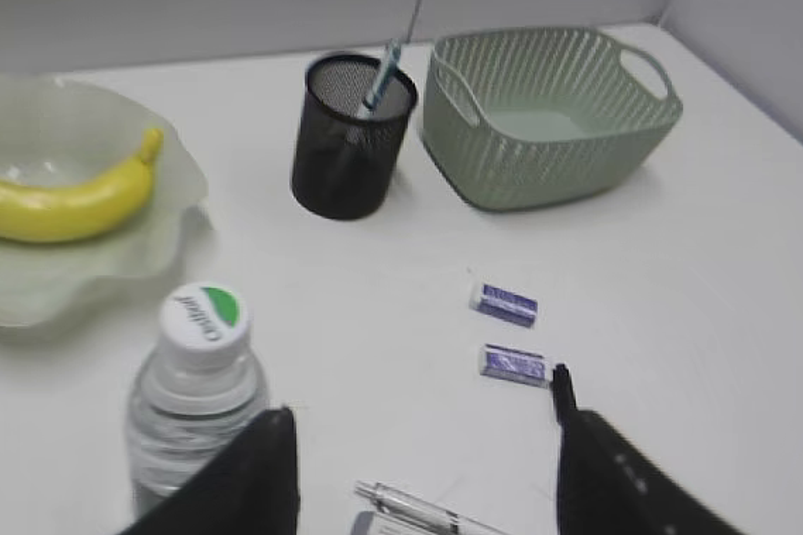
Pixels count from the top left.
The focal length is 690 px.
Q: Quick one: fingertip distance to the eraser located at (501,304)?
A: 38.2 centimeters
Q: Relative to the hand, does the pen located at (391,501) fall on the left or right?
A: left
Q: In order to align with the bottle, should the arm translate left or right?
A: left
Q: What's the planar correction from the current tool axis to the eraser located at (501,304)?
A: right: 5.9 centimeters and down: 12.4 centimeters
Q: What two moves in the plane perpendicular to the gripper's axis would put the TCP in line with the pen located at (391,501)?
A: left: 1.6 centimeters and down: 18.4 centimeters
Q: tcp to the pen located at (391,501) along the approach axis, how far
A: 21.8 centimeters
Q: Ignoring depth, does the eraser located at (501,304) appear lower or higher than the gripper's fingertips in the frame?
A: higher
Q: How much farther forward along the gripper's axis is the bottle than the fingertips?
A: 12.4 centimeters
